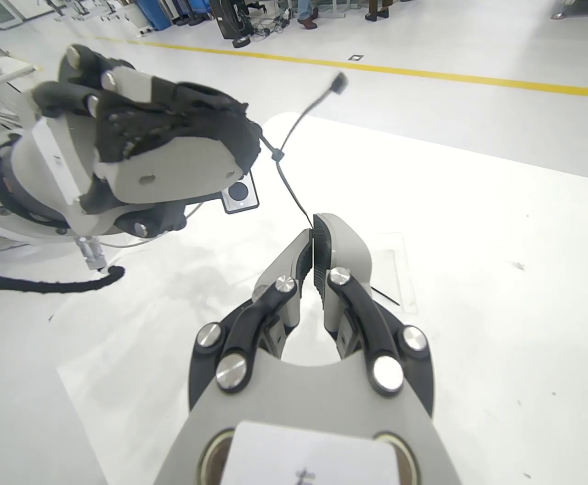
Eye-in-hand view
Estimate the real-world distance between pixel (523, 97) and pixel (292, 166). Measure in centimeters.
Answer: 193.2 cm
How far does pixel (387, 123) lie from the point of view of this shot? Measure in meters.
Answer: 1.512 m
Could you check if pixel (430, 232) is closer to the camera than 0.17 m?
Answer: nope
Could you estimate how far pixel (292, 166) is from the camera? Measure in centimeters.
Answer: 41.1 cm
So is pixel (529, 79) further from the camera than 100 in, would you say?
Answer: nope
